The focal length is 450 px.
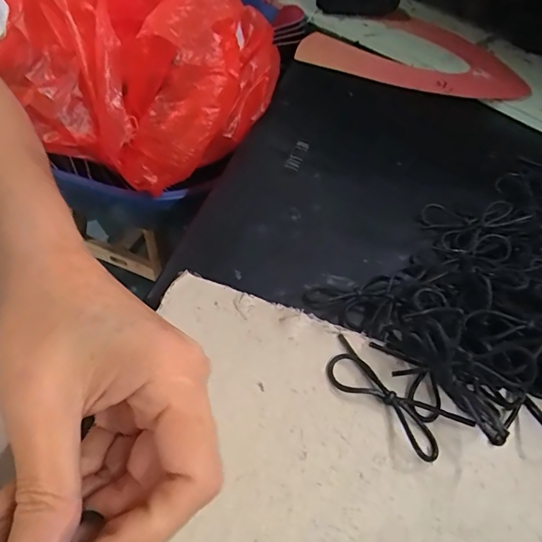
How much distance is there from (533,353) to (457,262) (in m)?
0.107

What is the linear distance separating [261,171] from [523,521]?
1.036ft

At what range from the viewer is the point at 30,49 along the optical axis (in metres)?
0.432

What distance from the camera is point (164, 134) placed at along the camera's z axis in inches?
15.70

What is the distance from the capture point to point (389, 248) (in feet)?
1.205

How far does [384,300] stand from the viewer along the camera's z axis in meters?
0.322

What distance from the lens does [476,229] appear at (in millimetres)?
383

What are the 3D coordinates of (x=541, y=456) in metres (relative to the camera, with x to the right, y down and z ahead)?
(0.151, 0.104, 0.256)

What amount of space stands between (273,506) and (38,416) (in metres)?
0.124

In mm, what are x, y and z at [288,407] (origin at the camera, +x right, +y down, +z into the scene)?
(9, 75, 248)

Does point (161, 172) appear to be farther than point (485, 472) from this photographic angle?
Yes

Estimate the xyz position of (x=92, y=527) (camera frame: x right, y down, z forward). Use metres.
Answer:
(-0.058, 0.084, 0.149)

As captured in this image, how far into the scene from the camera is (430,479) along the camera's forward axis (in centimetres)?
23.7

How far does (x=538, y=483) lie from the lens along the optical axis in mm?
247

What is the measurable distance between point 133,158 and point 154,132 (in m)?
0.031

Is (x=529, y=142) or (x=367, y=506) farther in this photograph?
(x=529, y=142)

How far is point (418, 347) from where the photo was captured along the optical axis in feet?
0.865

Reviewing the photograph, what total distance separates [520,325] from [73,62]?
438 millimetres

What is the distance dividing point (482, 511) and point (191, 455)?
0.172 meters

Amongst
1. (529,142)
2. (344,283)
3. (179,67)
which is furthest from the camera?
(529,142)

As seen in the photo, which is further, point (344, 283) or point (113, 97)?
point (113, 97)

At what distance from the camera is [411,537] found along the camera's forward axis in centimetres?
21.9

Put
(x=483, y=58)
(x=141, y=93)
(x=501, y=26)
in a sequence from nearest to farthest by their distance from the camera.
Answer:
(x=141, y=93)
(x=483, y=58)
(x=501, y=26)
